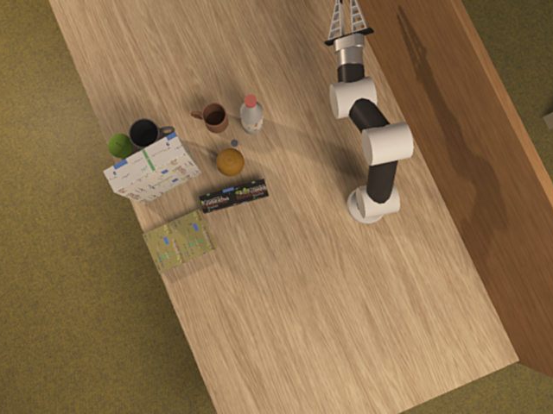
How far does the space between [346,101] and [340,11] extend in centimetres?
23.0

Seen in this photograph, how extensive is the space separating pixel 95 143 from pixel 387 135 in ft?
4.660

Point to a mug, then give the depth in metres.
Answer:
[212, 117], 1.415 metres

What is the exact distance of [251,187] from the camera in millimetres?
1366

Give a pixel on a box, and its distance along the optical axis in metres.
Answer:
[233, 196], 1.362 metres

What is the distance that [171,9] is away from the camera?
1447 millimetres

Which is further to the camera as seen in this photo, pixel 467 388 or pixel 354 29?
pixel 467 388

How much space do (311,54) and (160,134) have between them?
507 mm

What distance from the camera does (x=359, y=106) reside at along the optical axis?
108.7 cm

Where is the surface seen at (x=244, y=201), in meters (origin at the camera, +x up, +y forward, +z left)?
(0.016, 1.362, 0.089)

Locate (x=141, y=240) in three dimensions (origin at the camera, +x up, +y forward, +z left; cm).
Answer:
(-13.9, 200.6, 56.4)

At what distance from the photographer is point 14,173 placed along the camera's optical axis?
201.7 cm

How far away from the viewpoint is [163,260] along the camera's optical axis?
1.355 m

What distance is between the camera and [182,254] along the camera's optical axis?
1.358 meters

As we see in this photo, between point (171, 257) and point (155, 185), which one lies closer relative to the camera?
point (155, 185)

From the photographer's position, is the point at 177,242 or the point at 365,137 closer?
the point at 365,137

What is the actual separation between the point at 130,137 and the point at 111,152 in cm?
8.8

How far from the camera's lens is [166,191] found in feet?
4.546

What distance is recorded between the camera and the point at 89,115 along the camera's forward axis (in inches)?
80.68
